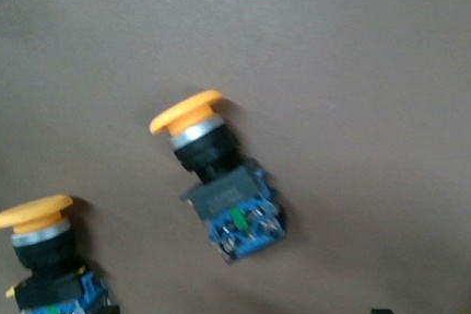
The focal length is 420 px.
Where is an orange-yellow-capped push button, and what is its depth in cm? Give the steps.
Location: (35, 216)
Edge pixels: (29, 201), (37, 230)
Span in pixels = sqrt((37 - 29)^2 + (230 - 201)^2) = 30 px
Physical span ≈ 1.6 cm
Depth = focal length * physical span / span in pixels = 420 * 1.6 / 30 = 22.4 cm
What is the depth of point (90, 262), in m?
0.25
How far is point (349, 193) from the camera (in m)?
0.23
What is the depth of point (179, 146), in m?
0.20
